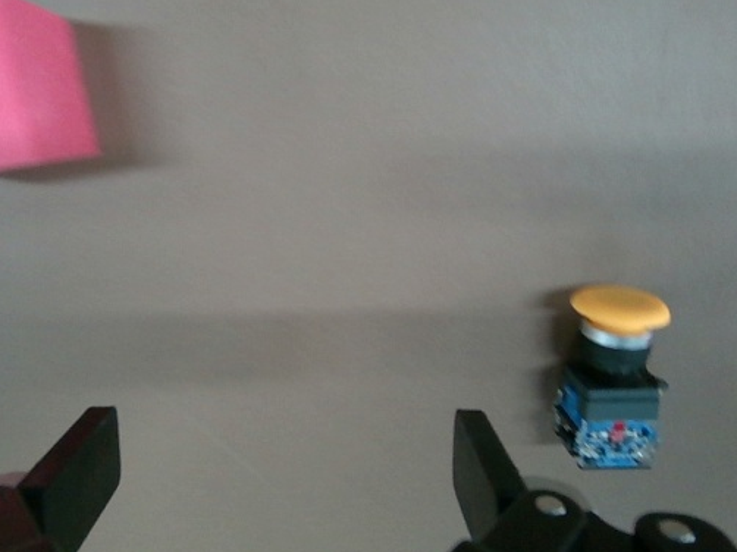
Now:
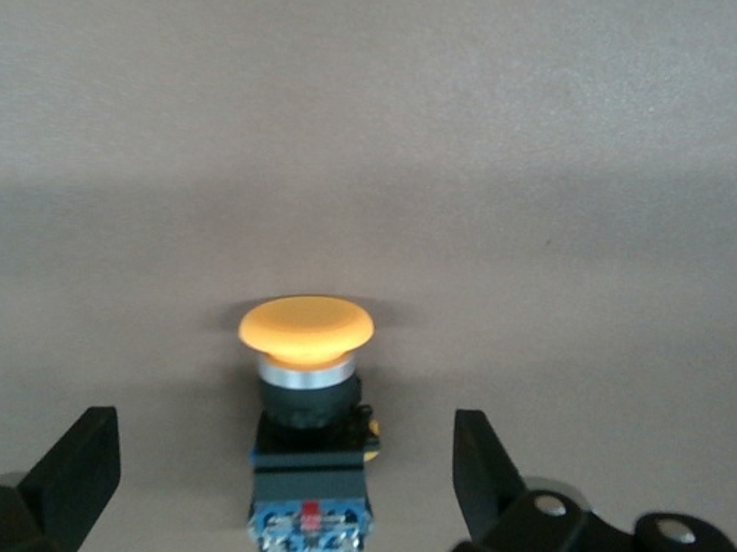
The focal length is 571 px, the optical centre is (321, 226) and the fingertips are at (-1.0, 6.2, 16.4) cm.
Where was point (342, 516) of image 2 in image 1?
[639, 431]
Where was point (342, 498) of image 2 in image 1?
[640, 419]
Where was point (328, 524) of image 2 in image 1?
[629, 437]
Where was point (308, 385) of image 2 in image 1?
[620, 347]
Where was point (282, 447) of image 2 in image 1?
[598, 385]
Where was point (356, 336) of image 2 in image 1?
[658, 320]
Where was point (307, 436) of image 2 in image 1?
[617, 379]
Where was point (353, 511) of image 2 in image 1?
[646, 428]
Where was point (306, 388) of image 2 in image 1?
[618, 348]
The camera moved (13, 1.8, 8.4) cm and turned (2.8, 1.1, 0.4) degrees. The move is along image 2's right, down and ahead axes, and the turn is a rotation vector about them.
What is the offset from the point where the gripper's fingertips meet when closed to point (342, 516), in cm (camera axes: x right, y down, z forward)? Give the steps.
Match in image 1: (639, 431)
Lens distortion: small
Corrected for the turn = (639, 431) rotated by (-2.8, -1.1, -0.4) degrees = (632, 458)
Shift in x = 632 - 342 = 290 px
Pixels from centre = 632 - 321 = 311 px
Depth = (focal length × move right - pixels from centre × move ahead) / shift = (571 × 13 - 311 × 8.4) / 290 = (7423 - 2612.4) / 290 = 4810.6 / 290 = 16.6 cm
Right of the camera = (x - centre x) × depth / focal length = (342 - 321) × 16.6 / 571 = 0.6 cm
Down from the camera = (y - centre y) × depth / focal length = (516 - 226) × 16.6 / 571 = 8.4 cm
From the fingertips = (right, down, depth) - fingertips = (0.6, 8.4, 16.6) - (-1.0, 6.2, 16.4) = (1.6, 2.2, 0.2) cm
Would closing now pinch that exact spot? no
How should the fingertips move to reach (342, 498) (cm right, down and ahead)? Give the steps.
Match in image 1: (640, 419)
Lens distortion: small
Corrected for the turn = (640, 419) rotated by (-2.8, -1.1, -0.4) degrees = (633, 446)
Shift in x = 633 - 342 = 291 px
Pixels from centre = 633 - 321 = 312 px
Depth = (focal length × move right - pixels from centre × move ahead) / shift = (571 × 13 - 312 × 8.4) / 291 = (7423 - 2620.8) / 291 = 4802.2 / 291 = 16.5 cm
Right of the camera = (x - centre x) × depth / focal length = (342 - 321) × 16.5 / 571 = 0.6 cm
Down from the camera = (y - centre y) × depth / focal length = (498 - 226) × 16.5 / 571 = 7.9 cm
From the fingertips = (right, down, depth) - fingertips = (0.6, 7.9, 16.5) - (-1.0, 6.2, 16.4) = (1.6, 1.7, 0.1) cm
Would closing now pinch that exact spot? maybe
